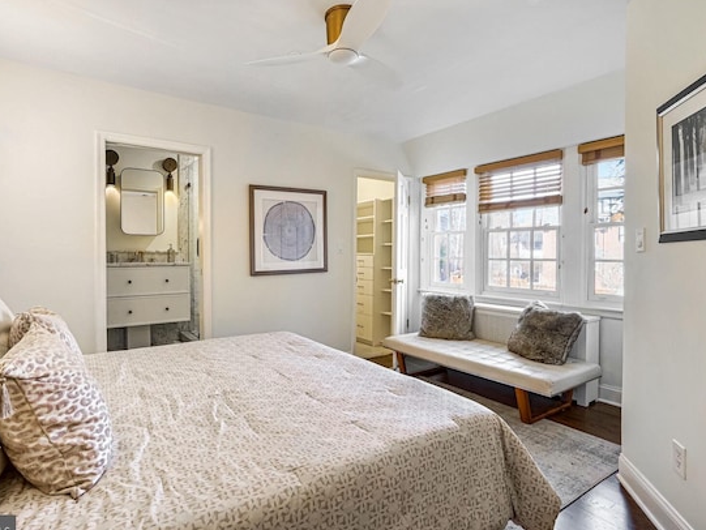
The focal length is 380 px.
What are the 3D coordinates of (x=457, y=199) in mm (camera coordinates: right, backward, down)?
(1172, -4343, -743)

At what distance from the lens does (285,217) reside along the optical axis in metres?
3.79

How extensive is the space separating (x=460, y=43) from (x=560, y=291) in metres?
2.28

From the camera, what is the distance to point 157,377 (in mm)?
1815

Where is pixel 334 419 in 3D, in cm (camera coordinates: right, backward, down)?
(-7, -137, 55)

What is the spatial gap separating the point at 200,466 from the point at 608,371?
3.29 metres

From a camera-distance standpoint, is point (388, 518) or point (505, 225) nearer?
point (388, 518)

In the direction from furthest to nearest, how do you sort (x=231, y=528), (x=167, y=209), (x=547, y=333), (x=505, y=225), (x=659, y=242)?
(x=167, y=209), (x=505, y=225), (x=547, y=333), (x=659, y=242), (x=231, y=528)

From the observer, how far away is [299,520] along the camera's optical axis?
3.09 feet

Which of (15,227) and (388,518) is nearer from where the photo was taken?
(388,518)

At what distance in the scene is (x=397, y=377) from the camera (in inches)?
71.2

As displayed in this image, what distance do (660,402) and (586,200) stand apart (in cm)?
205

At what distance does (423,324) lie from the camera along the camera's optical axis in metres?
3.94

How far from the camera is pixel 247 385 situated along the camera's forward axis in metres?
1.72

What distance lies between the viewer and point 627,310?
83.2 inches

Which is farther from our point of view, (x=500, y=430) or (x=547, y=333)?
(x=547, y=333)

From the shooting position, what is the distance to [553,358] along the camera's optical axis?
298 cm

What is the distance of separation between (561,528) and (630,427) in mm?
685

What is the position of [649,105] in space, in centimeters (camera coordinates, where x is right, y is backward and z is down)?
(143, -189, -77)

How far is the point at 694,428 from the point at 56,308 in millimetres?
3718

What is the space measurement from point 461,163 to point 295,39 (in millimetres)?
2442

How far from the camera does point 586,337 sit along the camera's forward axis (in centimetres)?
309

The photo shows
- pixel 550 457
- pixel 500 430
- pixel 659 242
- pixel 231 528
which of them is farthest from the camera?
pixel 550 457
